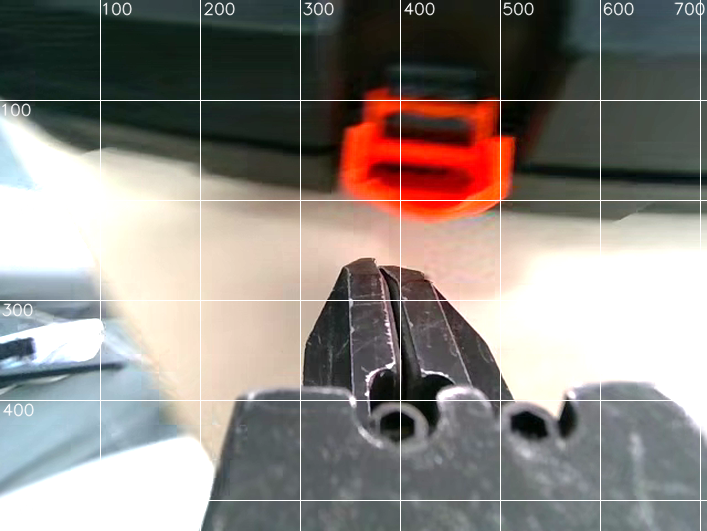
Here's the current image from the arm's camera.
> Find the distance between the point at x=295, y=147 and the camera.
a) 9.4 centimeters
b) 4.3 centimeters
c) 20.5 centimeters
a
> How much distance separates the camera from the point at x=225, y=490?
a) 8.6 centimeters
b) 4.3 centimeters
b
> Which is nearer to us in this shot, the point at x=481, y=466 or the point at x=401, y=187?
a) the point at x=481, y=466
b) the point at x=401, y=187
a
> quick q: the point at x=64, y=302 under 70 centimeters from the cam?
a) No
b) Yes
b
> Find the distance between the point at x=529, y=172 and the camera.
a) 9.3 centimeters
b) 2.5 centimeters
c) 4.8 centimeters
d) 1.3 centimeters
a
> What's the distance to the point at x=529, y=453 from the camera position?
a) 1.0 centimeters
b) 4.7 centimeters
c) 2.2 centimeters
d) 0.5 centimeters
b
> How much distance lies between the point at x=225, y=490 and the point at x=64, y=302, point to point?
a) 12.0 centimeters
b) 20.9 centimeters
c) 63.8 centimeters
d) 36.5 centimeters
d
